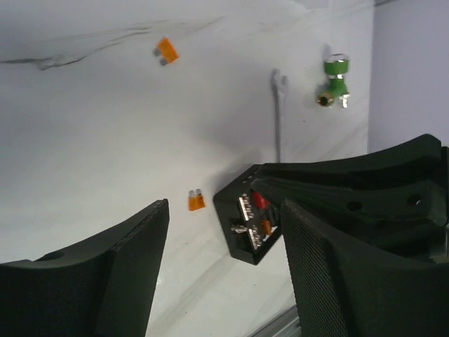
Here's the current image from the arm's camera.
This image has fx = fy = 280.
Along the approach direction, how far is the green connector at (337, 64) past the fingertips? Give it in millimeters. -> 353 millimeters ahead.
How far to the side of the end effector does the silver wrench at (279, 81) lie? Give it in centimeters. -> I'd say 8.1 centimeters to the right.
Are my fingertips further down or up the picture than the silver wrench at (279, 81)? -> In the picture, the fingertips appear further down.
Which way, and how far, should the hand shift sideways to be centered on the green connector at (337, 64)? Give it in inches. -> Maybe 7.9 inches to the right.
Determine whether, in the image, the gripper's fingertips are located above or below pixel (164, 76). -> In the image, the gripper's fingertips are below pixel (164, 76).
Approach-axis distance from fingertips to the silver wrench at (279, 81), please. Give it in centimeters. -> Approx. 25.0 centimeters.
